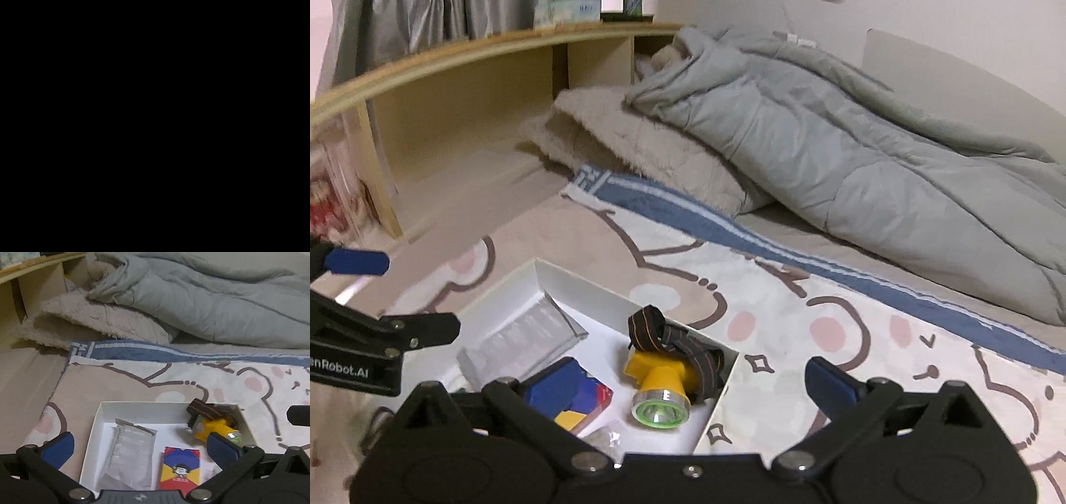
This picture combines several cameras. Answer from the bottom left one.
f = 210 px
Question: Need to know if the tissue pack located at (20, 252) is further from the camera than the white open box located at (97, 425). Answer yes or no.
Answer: yes

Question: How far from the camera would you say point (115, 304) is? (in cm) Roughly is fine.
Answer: 57 cm or so.

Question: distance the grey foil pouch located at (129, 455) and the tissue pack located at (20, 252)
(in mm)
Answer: 831 mm or so.

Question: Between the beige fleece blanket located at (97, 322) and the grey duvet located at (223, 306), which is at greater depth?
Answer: The grey duvet lies farther out.

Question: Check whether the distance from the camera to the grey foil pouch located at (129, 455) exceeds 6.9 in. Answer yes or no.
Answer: yes

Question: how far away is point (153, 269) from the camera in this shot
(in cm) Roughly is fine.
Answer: Somewhere near 69 cm.

